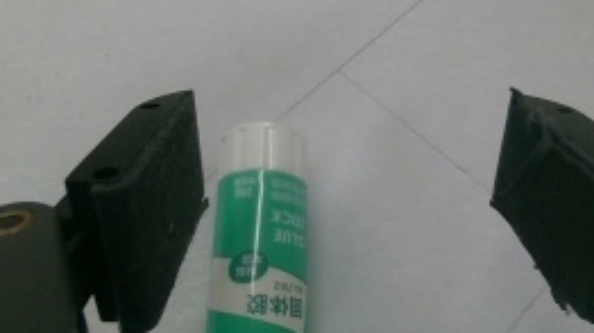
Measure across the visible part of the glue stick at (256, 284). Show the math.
Physical size ~ 2.2 cm
Endpoints: (211, 284), (304, 284)
Size in pixels = 304 - 211 = 93 px
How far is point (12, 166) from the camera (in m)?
0.16
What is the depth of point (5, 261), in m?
0.07
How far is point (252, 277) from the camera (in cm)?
11.4
